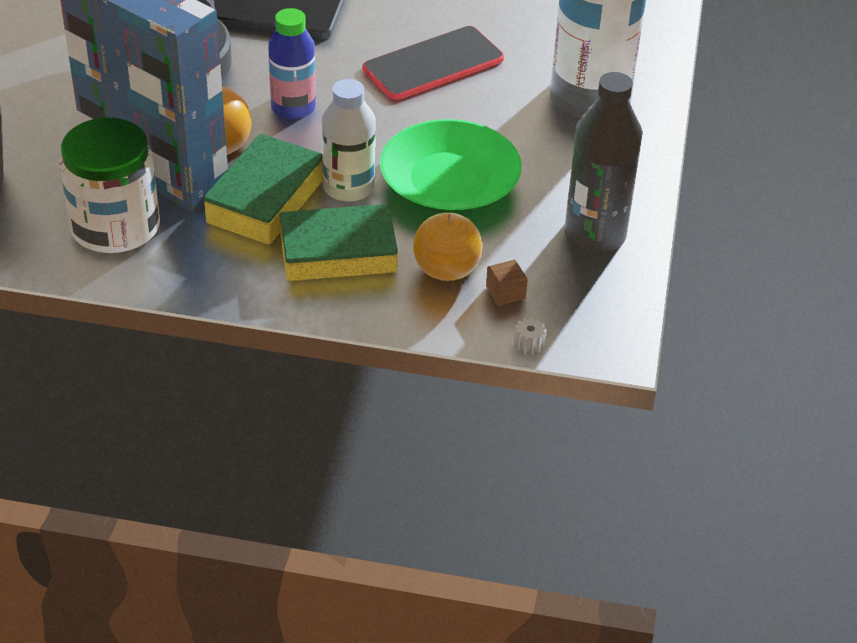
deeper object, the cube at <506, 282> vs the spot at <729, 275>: the spot at <729, 275>
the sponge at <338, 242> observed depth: 5.1 ft
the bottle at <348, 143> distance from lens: 5.2 ft
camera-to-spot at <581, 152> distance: 5.0 ft
